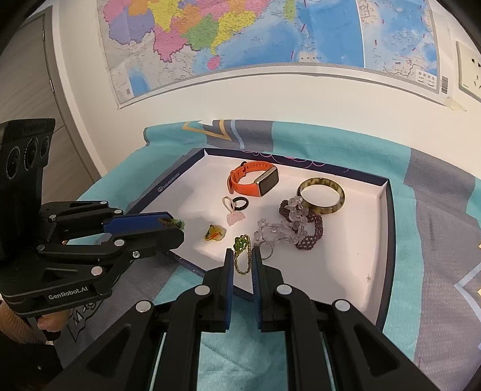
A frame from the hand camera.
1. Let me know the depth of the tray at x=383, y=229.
0.162 metres
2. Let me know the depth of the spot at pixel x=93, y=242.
0.235 metres
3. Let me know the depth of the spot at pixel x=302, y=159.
0.244 metres
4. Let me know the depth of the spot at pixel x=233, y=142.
0.400 metres
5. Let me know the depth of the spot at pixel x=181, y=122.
0.459 metres
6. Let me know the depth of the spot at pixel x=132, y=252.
0.104 metres
